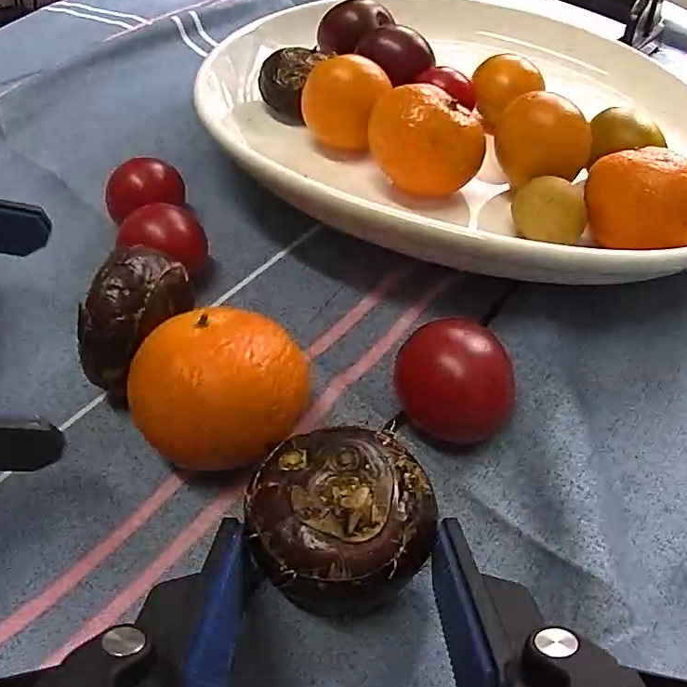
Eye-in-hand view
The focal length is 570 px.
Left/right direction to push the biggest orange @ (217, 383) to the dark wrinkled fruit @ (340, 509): right.
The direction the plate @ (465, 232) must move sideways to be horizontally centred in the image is left.
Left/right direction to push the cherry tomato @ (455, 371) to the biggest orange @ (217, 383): left.
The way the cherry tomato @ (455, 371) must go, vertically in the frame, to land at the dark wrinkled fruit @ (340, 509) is down.
